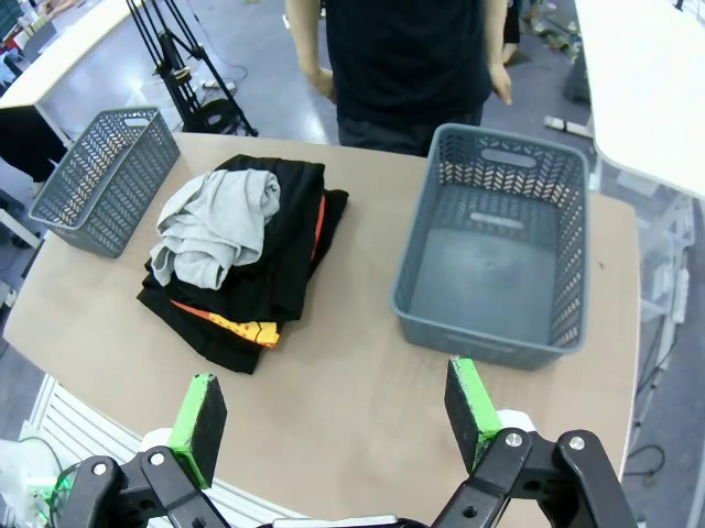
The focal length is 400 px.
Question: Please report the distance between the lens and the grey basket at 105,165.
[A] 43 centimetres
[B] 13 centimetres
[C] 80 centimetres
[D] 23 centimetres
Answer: [C]

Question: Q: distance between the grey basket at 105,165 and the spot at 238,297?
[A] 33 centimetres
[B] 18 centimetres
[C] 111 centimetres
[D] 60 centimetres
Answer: [D]

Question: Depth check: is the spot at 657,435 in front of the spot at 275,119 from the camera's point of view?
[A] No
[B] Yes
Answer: [B]

